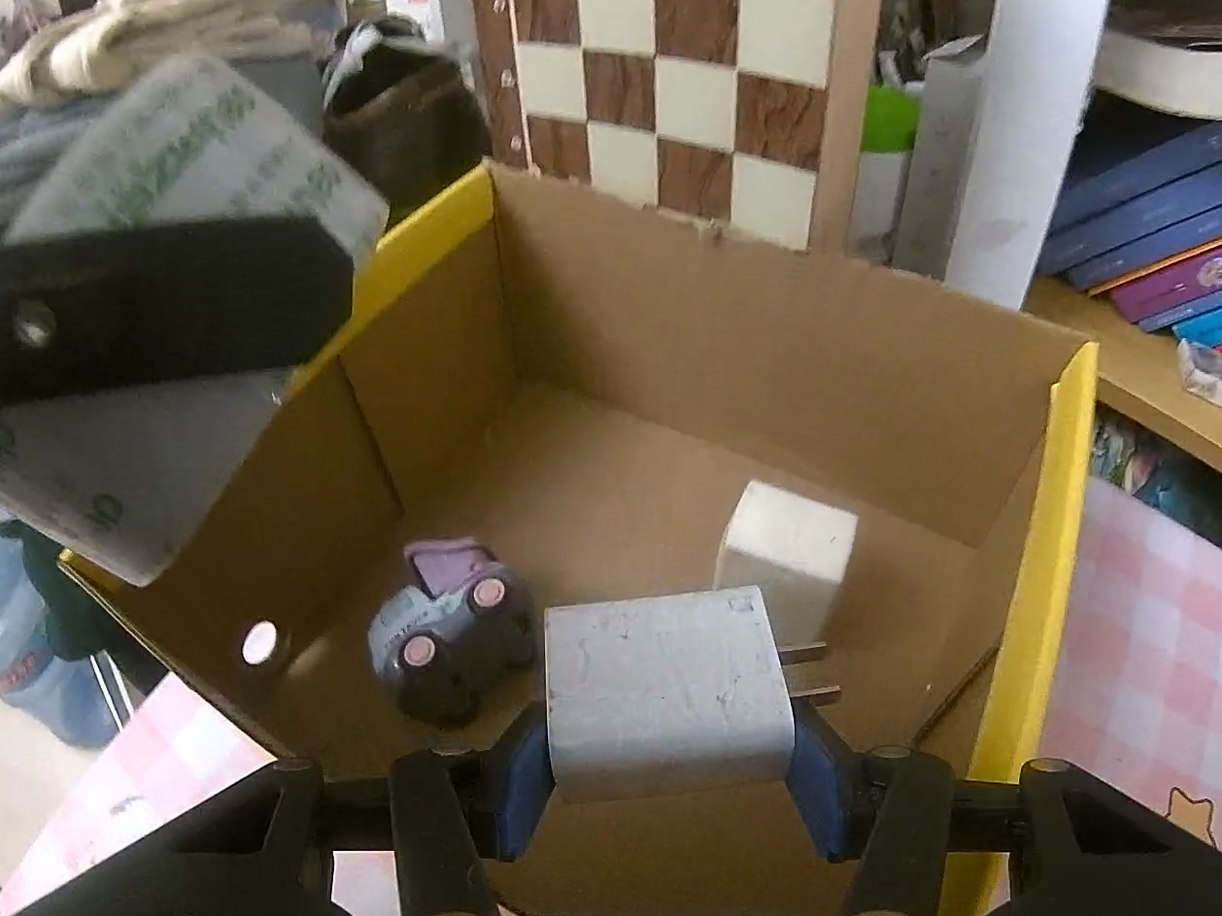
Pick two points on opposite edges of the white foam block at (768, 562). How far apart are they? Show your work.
Actual span ≈ 4.0 cm
Edge pixels: (721, 546), (840, 587)
Apparent span = √((840 - 721)² + (587 - 546)²) = 126 px
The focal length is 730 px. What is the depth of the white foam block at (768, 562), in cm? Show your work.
Distance from the camera = focal length × actual span / apparent span = 730 × 4.0 / 126 = 23.2 cm
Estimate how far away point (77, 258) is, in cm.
5.4
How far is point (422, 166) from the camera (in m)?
0.299
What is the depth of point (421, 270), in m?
0.247
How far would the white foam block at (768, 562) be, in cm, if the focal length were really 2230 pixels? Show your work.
Distance from the camera = focal length × actual span / apparent span = 2230 × 4.0 / 126 = 70.8 cm
